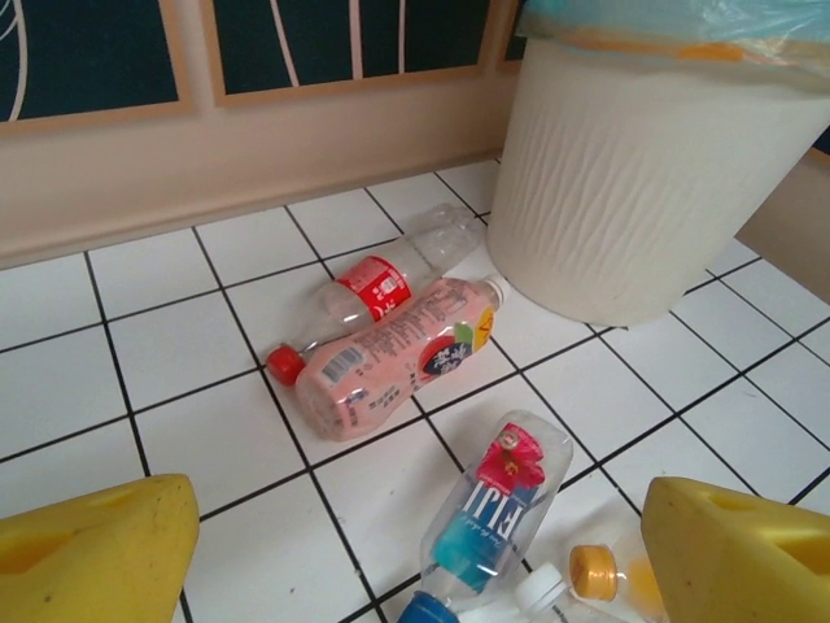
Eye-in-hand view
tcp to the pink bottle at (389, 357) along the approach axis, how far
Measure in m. 0.251m along the approach axis.
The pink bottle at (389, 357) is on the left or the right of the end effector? Left!
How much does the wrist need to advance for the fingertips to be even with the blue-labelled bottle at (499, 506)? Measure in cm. I'd say 15.8cm.
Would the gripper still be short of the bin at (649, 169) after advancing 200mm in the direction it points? Yes
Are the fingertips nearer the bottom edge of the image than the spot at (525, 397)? Yes.
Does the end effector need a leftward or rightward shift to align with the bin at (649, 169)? Looks like right.
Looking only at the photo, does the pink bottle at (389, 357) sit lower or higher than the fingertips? The pink bottle at (389, 357) is higher in the photo.
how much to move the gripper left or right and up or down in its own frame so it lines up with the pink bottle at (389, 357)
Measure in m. The alignment correction needed for the pink bottle at (389, 357) in the gripper frame is 0.019m left and 0.122m down.
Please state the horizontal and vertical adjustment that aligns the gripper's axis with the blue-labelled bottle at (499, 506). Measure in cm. It's 5.1cm right and 17.0cm down in the gripper's frame.
